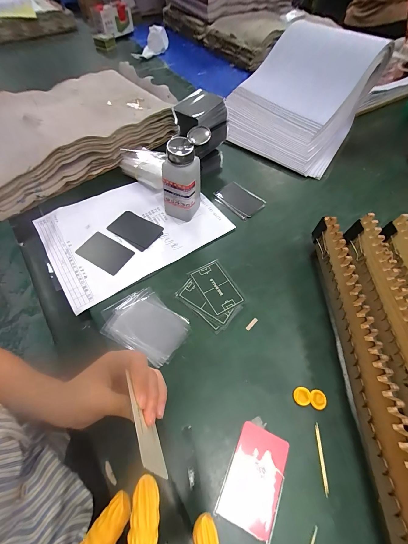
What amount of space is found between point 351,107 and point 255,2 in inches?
32.49

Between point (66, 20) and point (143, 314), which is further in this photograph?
point (66, 20)

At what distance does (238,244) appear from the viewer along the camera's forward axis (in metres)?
0.408

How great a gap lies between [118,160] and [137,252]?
0.775 feet

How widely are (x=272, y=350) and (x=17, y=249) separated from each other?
147.1 cm

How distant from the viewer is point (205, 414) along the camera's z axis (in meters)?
0.281

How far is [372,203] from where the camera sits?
1.530 feet

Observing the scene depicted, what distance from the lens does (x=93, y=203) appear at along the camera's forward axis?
45.1 cm

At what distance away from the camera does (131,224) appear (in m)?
0.427

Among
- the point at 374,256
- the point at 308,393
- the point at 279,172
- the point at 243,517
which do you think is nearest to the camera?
the point at 243,517

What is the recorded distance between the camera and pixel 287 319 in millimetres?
341

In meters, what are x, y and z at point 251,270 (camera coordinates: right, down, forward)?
(0.077, -0.003, 0.383)

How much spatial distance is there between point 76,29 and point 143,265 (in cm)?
107.3

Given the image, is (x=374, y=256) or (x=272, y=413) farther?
(x=374, y=256)

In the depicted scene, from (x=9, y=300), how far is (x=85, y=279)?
3.845ft

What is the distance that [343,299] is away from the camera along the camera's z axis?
311mm

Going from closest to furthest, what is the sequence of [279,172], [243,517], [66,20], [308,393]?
[243,517]
[308,393]
[279,172]
[66,20]

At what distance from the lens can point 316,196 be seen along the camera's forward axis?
48.7 cm

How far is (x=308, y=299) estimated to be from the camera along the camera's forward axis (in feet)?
1.192

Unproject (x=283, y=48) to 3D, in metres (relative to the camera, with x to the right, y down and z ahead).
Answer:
(0.199, -0.563, 0.594)

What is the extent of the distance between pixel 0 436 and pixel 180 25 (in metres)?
1.478

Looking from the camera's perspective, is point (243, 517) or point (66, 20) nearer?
point (243, 517)

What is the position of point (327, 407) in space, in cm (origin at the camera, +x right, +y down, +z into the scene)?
(15.1, 16.5, 28.8)
